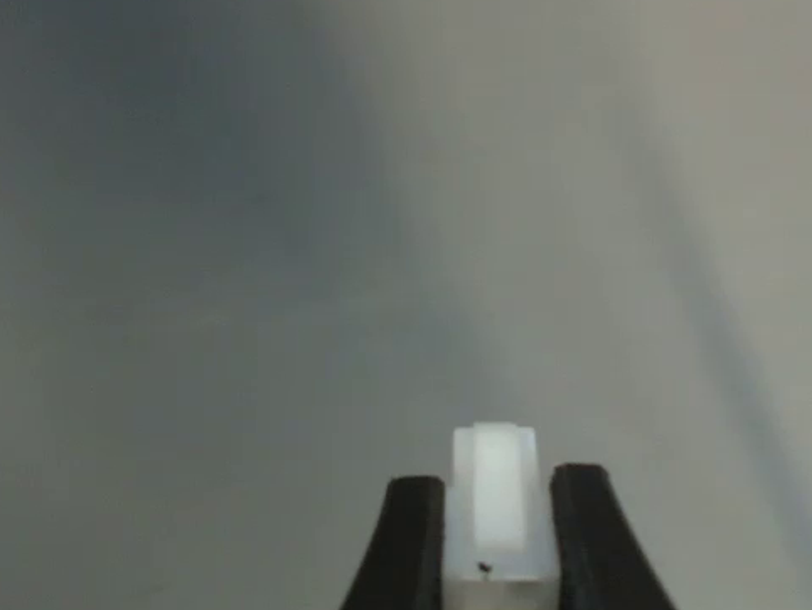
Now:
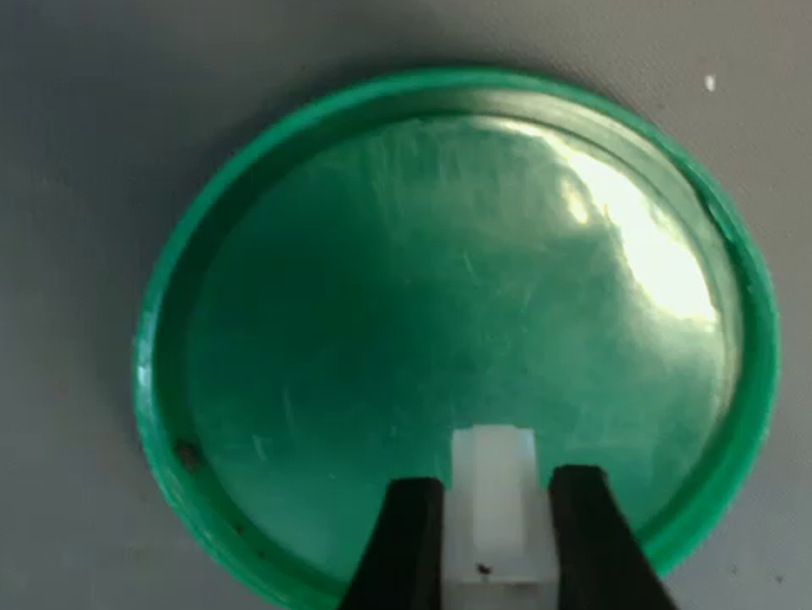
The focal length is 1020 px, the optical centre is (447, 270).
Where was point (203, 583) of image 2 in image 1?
out of view
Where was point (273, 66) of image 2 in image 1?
out of view
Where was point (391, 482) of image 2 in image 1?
on the gripper
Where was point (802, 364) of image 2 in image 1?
out of view
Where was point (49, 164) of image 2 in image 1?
out of view
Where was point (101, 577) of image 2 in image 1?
out of view
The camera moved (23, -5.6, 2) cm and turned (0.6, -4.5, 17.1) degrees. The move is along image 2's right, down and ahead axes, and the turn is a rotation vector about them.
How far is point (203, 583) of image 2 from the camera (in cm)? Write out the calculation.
Match in image 1: out of view, so can't triangulate
Depth by eye ≈ 15.5 cm
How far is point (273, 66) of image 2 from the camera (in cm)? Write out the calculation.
Match in image 1: out of view, so can't triangulate
Depth by eye ≈ 12.6 cm
